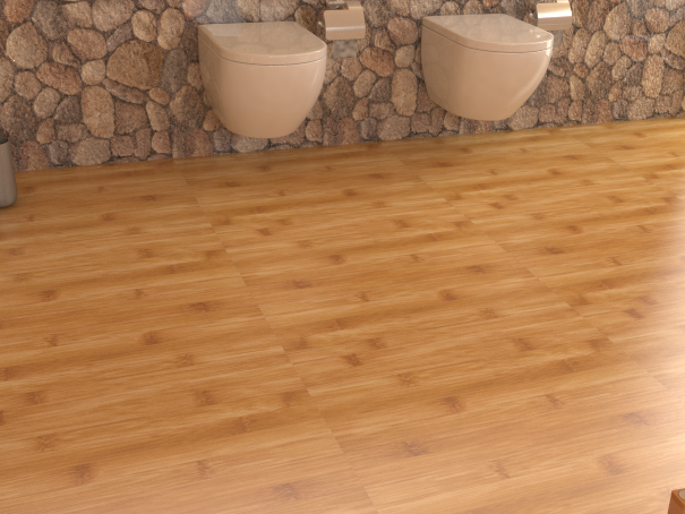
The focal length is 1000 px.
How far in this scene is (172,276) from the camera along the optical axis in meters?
2.91

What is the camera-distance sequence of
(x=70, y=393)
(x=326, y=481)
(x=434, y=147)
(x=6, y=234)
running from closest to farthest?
1. (x=326, y=481)
2. (x=70, y=393)
3. (x=6, y=234)
4. (x=434, y=147)

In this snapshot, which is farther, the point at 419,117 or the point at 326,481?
the point at 419,117

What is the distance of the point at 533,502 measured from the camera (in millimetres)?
2018

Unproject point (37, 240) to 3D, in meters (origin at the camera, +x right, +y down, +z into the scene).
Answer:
(-0.93, -0.05, 3.12)

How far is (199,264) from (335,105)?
3.91ft

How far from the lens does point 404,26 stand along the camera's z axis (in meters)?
3.89

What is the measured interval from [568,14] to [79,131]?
76.2 inches

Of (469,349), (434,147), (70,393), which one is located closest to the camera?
(70,393)

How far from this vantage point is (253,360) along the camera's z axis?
8.20ft

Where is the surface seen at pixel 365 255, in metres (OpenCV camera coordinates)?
(0.07, -0.01, 3.08)

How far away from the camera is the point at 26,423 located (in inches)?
88.0

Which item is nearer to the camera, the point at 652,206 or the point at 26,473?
the point at 26,473

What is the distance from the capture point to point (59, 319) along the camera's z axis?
267 cm

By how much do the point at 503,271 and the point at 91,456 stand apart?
4.53ft

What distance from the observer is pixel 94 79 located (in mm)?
3588

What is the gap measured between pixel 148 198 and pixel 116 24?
63 cm

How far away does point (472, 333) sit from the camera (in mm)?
2648

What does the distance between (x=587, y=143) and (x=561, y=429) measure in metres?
2.15

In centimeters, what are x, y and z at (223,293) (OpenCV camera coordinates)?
(-33, 10, 282)

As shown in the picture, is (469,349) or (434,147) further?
(434,147)

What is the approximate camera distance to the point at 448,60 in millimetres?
3711

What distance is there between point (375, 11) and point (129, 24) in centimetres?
92
